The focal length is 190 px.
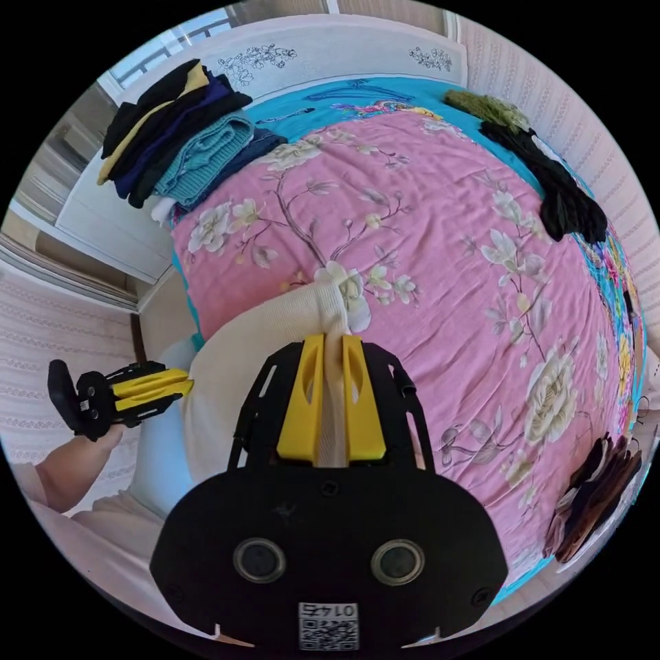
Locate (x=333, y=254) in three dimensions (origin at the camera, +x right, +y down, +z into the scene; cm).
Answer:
(0.9, -12.5, 27.9)

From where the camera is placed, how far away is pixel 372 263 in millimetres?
271

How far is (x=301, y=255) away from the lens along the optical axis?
0.288 metres

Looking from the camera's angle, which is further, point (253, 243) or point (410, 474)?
point (253, 243)

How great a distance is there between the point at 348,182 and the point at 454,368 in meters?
0.378

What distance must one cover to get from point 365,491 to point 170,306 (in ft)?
5.310

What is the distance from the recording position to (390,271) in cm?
26.8

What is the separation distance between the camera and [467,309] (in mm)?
254

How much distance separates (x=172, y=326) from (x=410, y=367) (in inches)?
59.09

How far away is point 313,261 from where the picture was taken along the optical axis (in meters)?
0.284

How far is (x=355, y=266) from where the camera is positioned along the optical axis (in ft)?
0.897

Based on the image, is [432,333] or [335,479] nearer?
[335,479]

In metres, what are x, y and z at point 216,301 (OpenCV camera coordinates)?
(-0.200, -0.062, 0.308)

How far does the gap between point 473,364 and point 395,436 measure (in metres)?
0.268

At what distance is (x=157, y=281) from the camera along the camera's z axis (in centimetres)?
114.1

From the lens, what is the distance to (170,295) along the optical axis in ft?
3.745

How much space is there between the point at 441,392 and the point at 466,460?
5.19 inches

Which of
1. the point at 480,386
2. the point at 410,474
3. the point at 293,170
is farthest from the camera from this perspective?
the point at 293,170

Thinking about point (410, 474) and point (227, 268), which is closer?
point (410, 474)

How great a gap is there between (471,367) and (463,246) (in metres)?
0.203

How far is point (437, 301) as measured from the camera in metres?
0.259

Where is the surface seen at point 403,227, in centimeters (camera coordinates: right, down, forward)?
(12.4, -17.9, 27.5)

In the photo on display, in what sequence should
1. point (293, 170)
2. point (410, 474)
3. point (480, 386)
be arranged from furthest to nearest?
point (293, 170) > point (480, 386) > point (410, 474)
